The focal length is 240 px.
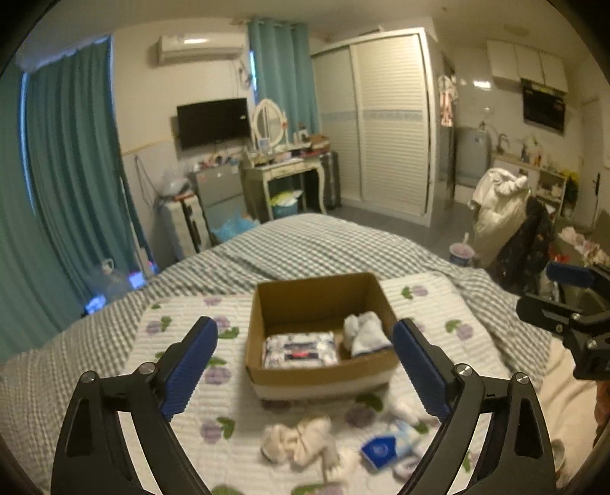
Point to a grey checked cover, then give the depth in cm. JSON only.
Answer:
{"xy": [305, 243], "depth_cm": 70.9}

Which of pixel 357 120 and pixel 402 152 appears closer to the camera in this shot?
pixel 402 152

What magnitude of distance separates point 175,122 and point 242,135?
70.3 cm

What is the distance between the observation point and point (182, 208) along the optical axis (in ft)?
5.288

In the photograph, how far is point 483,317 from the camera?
39.5 centimetres

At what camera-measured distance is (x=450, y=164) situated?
2.388 meters

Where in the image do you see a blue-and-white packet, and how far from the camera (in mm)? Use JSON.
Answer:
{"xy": [381, 447], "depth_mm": 222}

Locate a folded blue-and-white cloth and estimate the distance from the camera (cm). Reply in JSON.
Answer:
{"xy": [300, 348], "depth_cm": 34.8}

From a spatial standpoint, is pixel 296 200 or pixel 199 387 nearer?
pixel 199 387

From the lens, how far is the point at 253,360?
0.302 metres

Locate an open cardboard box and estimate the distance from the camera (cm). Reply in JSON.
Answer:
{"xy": [263, 304], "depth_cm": 43.7}

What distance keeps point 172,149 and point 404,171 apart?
7.337ft

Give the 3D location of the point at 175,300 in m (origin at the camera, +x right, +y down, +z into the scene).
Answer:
(-0.307, 0.108, 0.504)

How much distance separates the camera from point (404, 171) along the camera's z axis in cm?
212.6

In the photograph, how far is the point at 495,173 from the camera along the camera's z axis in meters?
1.082

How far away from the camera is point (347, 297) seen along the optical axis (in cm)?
44.6

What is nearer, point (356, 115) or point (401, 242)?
point (401, 242)

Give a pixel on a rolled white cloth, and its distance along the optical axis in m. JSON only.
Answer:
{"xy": [363, 333], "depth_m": 0.339}

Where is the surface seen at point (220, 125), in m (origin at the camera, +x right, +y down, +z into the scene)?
(-0.777, -1.239, 1.895)

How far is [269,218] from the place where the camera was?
2263mm

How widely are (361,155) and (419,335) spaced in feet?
8.803

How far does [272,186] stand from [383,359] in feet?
7.469
